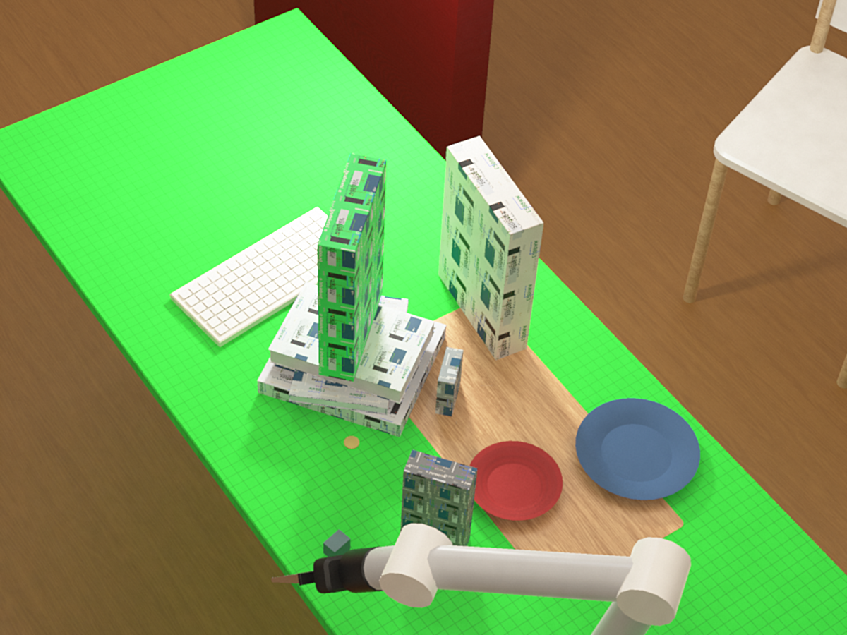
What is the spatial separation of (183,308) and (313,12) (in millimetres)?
1302

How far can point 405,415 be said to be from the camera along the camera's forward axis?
2541mm

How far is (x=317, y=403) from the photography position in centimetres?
254.0

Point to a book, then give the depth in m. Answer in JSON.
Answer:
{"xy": [380, 355], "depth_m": 2.546}

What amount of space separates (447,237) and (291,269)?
0.872 feet

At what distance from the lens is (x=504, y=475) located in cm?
250.4

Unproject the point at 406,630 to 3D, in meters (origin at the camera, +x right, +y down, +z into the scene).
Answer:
(-0.023, 0.431, 2.337)

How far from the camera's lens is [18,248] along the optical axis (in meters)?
3.747

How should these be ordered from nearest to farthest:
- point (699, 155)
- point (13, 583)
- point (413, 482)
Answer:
1. point (413, 482)
2. point (13, 583)
3. point (699, 155)

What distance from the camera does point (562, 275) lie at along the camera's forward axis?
3.758 meters

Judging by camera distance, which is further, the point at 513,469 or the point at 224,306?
the point at 224,306

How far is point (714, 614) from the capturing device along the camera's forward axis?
2372 mm

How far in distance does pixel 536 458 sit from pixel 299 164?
2.366 ft

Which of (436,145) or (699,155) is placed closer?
(436,145)

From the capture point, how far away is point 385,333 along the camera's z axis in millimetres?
2574

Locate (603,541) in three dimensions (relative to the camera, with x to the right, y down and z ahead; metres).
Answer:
(0.258, 0.322, 2.441)

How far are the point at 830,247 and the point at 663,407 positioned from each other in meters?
1.411

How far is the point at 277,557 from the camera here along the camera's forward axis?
2.408 meters
